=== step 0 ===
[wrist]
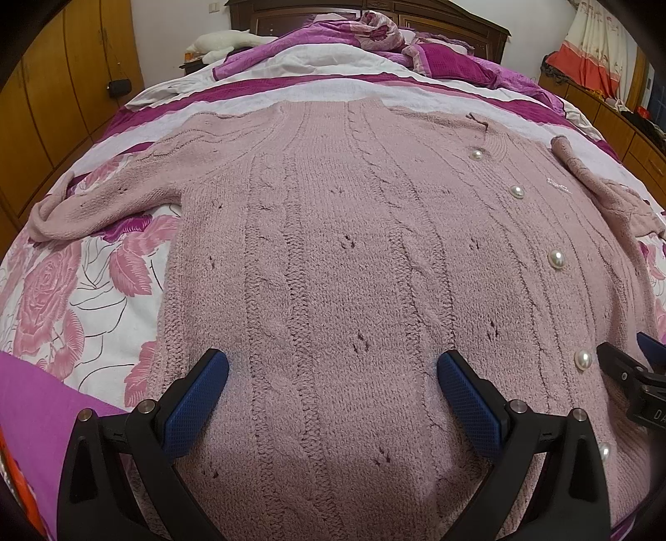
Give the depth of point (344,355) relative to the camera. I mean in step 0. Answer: 10 centimeters
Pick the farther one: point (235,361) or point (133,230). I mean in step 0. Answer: Point (133,230)
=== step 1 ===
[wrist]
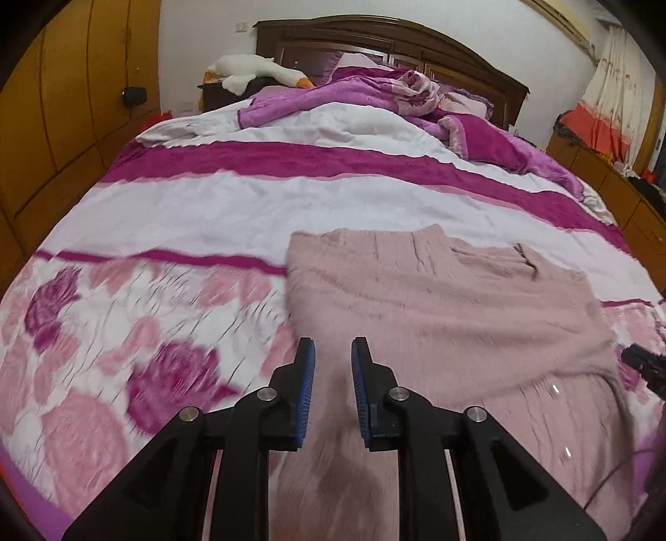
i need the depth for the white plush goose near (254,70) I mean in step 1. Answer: 117 centimeters
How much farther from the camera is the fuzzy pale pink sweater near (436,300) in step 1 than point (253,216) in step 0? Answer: 8 centimeters
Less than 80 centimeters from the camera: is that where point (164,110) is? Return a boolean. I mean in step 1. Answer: False
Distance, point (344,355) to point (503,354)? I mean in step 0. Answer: 7 centimeters
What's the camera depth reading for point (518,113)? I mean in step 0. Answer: 37 centimeters
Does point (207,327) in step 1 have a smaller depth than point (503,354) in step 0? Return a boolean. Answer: False
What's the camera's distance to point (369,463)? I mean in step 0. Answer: 7 centimeters
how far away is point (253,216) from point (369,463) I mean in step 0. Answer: 13 centimeters
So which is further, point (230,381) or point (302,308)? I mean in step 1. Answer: Point (302,308)
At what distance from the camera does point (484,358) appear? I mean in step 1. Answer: 17 centimeters
